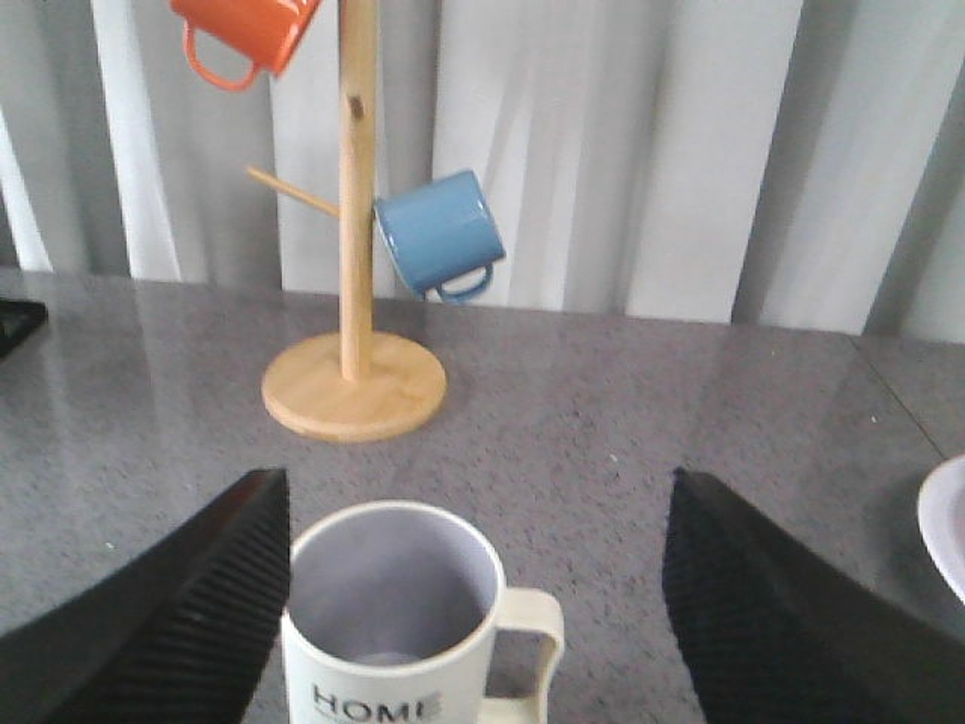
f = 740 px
If someone viewed this photo upside down, would the cup look higher than the orange mug to them?
Answer: yes
If the orange mug and the cup are sorted by x with reverse=False, which ends up last, the cup or the orange mug?
Answer: the cup
From the camera's view, which side of the cup should you push, left or right, to slide it away from the orange mug?
Answer: left
